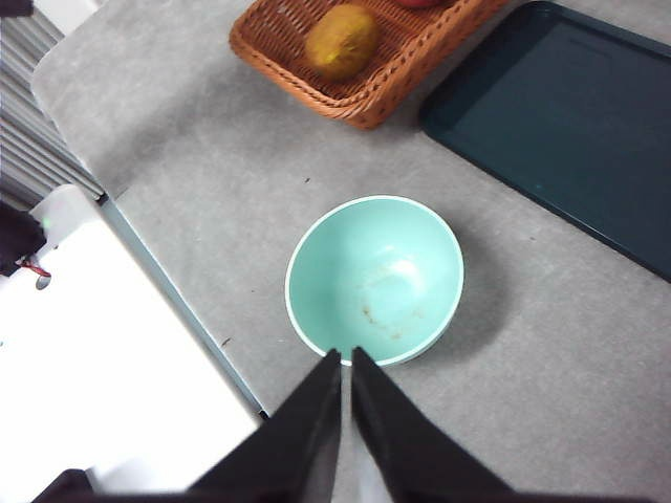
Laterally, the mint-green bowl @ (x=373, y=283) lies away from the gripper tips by 2 cm to the right.
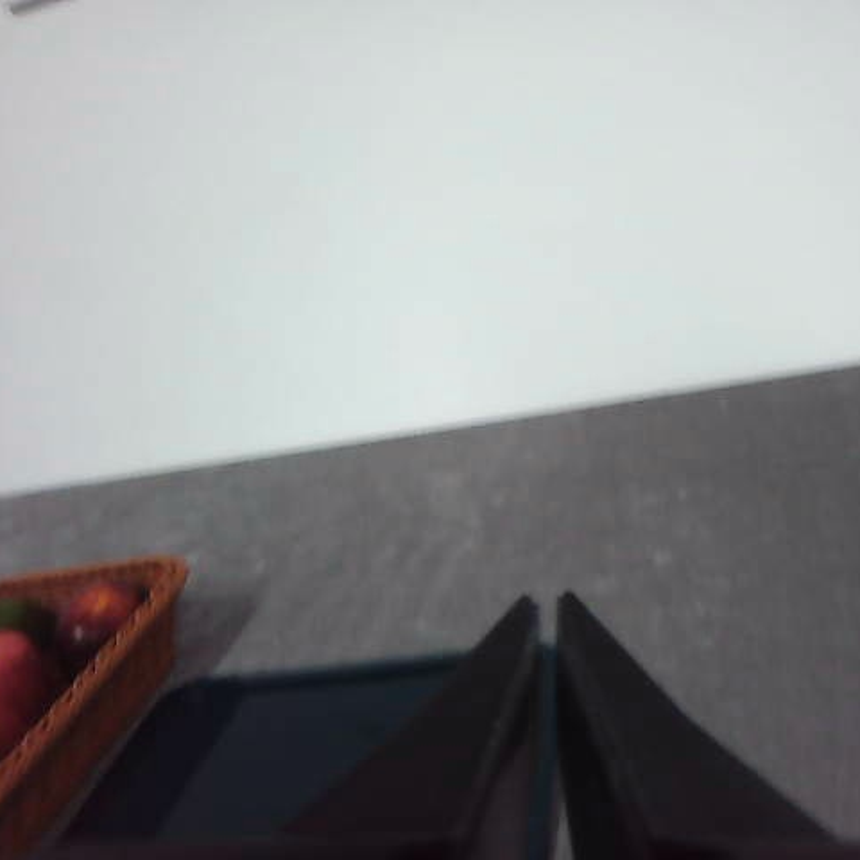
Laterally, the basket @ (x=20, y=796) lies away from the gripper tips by 27 cm to the left.
